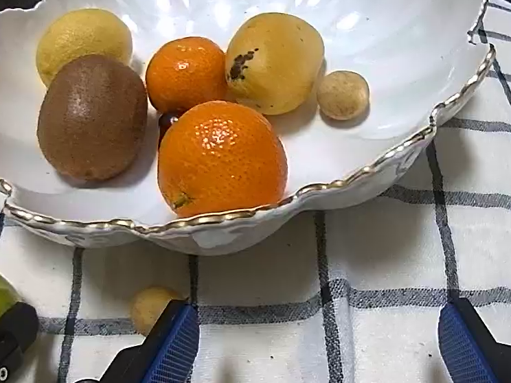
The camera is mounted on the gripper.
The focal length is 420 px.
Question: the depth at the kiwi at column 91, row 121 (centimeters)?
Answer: 16.9

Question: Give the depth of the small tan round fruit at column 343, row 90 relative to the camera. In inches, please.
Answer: 8.0

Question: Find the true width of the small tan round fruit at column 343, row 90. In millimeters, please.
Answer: 26

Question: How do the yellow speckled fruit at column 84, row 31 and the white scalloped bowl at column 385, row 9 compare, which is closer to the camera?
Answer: yellow speckled fruit

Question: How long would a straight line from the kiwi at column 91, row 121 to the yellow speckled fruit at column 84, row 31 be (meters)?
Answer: 0.071

